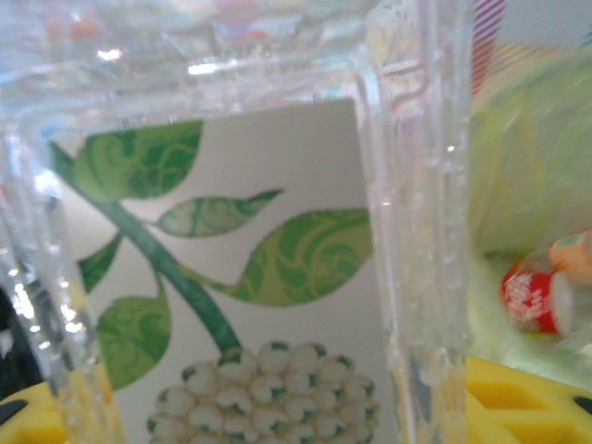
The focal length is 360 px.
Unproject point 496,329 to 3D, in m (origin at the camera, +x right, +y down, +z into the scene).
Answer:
(0.205, 0.107, 0.361)

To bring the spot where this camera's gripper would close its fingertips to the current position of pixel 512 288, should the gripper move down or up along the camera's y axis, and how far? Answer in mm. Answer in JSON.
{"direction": "down", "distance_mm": 30}

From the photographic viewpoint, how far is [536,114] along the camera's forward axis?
269mm

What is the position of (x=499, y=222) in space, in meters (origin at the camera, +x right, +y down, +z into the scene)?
(0.229, -0.001, 0.396)

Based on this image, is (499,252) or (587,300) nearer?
(587,300)

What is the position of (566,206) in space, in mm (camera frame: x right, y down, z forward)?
(283, -17, 371)

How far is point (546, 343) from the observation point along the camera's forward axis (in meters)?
0.347

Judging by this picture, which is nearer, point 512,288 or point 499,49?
point 512,288

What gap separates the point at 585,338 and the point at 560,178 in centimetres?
15.1

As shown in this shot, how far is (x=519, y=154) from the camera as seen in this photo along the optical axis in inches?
11.90

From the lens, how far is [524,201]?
0.368 m

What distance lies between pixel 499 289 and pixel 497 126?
0.652 ft

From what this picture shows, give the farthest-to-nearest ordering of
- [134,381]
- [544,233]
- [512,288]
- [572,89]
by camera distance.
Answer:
[544,233]
[512,288]
[572,89]
[134,381]

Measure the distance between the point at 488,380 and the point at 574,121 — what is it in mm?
309

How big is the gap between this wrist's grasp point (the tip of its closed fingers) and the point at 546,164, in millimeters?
337

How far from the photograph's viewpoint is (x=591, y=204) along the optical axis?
0.357 metres

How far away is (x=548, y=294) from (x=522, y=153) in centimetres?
14.0

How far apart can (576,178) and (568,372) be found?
0.594 ft

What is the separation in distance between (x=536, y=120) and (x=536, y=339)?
212mm

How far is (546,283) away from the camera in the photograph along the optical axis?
346mm

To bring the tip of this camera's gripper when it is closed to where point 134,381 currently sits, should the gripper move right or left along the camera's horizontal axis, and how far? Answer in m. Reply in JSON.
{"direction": "left", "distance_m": 0.024}

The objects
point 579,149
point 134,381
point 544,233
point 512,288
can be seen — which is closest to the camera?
point 134,381

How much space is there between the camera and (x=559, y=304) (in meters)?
0.332

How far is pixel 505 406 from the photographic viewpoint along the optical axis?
6.3 cm

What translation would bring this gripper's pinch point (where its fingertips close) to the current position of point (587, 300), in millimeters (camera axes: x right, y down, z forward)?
(267, 35, 234)

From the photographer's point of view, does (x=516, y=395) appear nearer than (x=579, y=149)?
Yes

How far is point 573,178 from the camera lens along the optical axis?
0.340 metres
